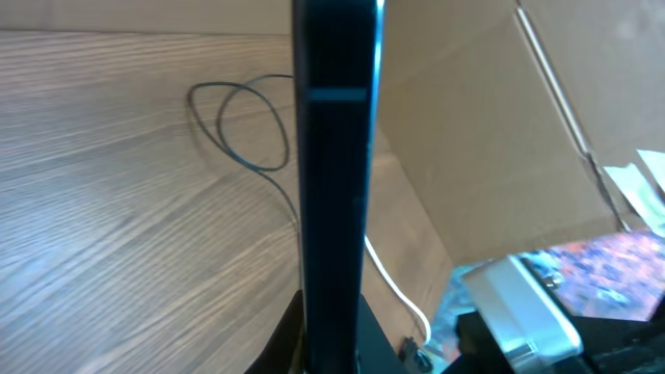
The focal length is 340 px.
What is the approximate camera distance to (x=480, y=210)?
0.95 meters

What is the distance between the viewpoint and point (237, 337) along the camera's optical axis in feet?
1.52

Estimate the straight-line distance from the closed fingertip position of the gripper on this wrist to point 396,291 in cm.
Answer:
72.5

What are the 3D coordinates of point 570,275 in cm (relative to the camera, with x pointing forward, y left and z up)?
(90.6, -64.3, -23.8)

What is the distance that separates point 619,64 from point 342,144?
0.94 m

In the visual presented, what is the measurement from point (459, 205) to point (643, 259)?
1.442ft

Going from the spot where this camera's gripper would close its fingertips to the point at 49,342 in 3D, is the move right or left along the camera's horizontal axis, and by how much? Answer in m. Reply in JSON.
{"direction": "left", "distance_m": 0.274}

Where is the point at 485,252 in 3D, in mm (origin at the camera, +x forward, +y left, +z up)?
(986, -446, -190)

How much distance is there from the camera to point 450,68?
0.87 metres

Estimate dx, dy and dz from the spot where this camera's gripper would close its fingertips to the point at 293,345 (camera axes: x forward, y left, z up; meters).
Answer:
(-0.031, 0.007, 0.004)

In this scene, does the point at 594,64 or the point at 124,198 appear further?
the point at 594,64

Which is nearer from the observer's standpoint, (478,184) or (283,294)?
(283,294)

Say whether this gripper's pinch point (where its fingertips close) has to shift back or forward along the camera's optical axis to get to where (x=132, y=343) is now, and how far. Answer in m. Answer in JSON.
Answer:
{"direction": "forward", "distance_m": 0.277}

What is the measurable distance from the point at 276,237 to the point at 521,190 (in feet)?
2.18

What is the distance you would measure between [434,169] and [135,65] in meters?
0.77

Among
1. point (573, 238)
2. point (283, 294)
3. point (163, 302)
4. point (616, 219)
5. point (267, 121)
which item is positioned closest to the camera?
point (163, 302)

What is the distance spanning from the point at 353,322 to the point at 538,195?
95.4 cm

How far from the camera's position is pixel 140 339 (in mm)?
380

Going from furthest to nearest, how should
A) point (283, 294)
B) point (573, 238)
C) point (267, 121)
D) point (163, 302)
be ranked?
point (573, 238) > point (267, 121) > point (283, 294) > point (163, 302)

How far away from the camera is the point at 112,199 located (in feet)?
1.34

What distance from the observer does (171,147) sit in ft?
1.62

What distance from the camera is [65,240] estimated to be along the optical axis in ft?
1.19

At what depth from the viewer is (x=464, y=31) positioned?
83.3cm

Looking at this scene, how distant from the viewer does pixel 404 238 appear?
894 mm

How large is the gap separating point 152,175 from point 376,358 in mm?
473

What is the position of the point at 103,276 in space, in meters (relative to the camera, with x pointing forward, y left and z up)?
(0.375, 0.258, -0.100)

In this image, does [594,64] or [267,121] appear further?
[594,64]
